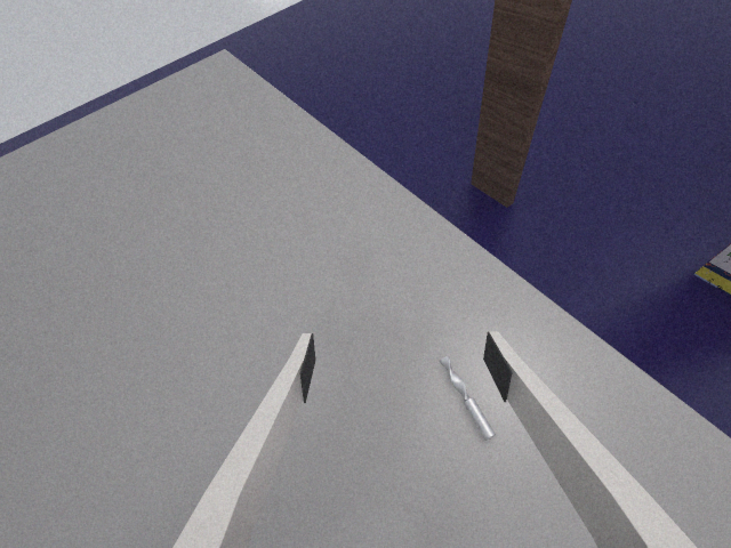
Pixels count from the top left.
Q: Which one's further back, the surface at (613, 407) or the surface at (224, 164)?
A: the surface at (224, 164)
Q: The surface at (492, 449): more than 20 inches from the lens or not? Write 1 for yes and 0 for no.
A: 0
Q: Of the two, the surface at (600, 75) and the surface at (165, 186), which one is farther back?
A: the surface at (600, 75)
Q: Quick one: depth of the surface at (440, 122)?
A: ~80.2 inches
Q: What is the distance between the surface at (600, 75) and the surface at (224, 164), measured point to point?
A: ~96.0 inches
